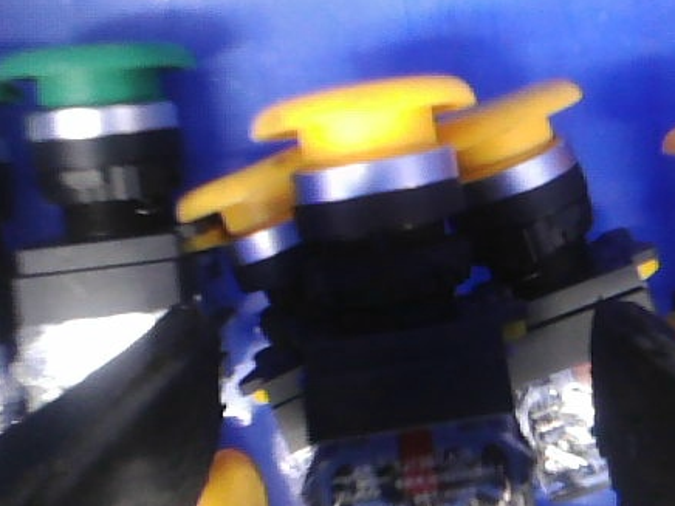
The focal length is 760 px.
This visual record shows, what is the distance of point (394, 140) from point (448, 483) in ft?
0.18

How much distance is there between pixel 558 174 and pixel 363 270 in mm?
45

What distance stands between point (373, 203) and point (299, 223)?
0.047 feet

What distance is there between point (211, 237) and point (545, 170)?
0.220 ft

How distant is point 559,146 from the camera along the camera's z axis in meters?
0.14

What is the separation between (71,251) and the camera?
0.15 m

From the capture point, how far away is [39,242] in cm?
15.5

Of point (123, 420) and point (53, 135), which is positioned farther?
point (53, 135)

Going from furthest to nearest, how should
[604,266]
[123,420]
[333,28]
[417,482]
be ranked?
[333,28] → [604,266] → [417,482] → [123,420]

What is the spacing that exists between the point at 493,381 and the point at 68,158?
0.09 metres

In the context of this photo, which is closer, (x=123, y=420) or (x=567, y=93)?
(x=123, y=420)

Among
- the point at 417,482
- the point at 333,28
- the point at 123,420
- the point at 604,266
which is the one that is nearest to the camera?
the point at 123,420

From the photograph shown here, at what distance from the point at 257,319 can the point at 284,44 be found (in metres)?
0.06

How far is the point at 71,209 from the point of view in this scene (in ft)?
0.50

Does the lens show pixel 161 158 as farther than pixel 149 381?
Yes

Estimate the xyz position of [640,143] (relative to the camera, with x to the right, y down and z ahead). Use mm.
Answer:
(68, -24, 165)

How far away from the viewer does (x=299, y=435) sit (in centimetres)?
14.9

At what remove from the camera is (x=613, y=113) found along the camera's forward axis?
16.5 centimetres

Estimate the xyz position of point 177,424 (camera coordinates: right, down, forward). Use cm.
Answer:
(-2.0, 2.2, 10.2)

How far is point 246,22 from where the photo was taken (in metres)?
0.17

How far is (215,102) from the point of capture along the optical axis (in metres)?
0.17

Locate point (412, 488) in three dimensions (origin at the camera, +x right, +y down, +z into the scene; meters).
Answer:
(0.012, 0.036, 0.121)

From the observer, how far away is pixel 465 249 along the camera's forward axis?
124 millimetres
